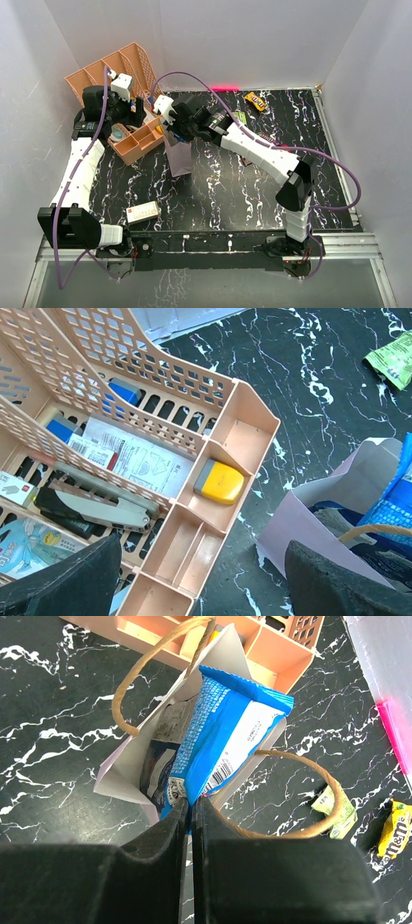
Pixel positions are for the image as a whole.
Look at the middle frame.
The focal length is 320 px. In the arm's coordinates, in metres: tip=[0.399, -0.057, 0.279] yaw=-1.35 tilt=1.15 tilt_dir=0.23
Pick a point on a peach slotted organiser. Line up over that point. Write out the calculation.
Peach slotted organiser: at (237, 399)
Spot straight below the gripper: (208, 577)
Gap right in the image ≈ 0.035 m
Gap up in the image ≈ 0.214 m
Image right, in the arm's axes = (cos(yaw), sin(yaw)) = (cos(-1.35), sin(-1.35)) = (0.219, -0.976)
Image up, in the arm's axes = (-sin(yaw), cos(yaw)) = (0.976, 0.219)
Move = gap right · image right + gap up · image up = 0.035 · (0.219, -0.976) + 0.214 · (0.976, 0.219) = (0.217, 0.013) m
Target = tip + move = (0.399, -0.057) + (0.217, 0.013) = (0.616, -0.044) m
Length of the move = √(0.217² + 0.013²) = 0.217 m
Lined up to begin with (within 0.02 m)? 0.217 ≥ 0.02, so no
